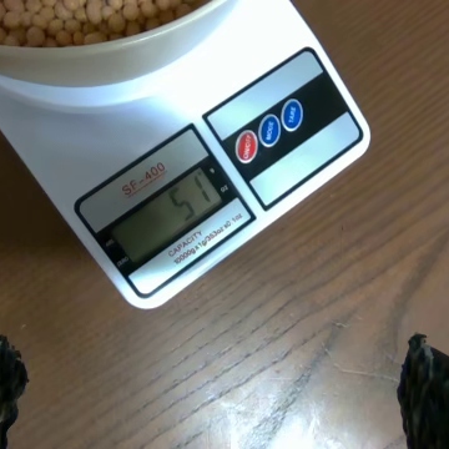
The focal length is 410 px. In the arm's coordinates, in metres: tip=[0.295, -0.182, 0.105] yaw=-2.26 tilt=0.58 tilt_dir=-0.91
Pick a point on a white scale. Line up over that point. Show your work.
White scale: pixel (225, 187)
Where the gripper would land: (181, 316)
Offset right in the picture ≈ 0.019 m
Offset up in the picture ≈ 0.064 m
Picture right, in the arm's axes = (cos(yaw), sin(yaw)) = (cos(-2.26), sin(-2.26)) = (-0.636, -0.772)
Picture up, in the arm's axes = (-sin(yaw), cos(yaw)) = (0.772, -0.636)
Move = offset right × picture right + offset up × picture up = 0.019 × (-0.636, -0.772) + 0.064 × (0.772, -0.636) = (0.037, -0.055) m
New position = tip + move = (0.295, -0.182) + (0.037, -0.055) = (0.332, -0.237) m
Distance to move = √(0.037² + (-0.055)²) = 0.066 m
Lined up already (within 0.02 m)? 0.066 ≥ 0.02, so no
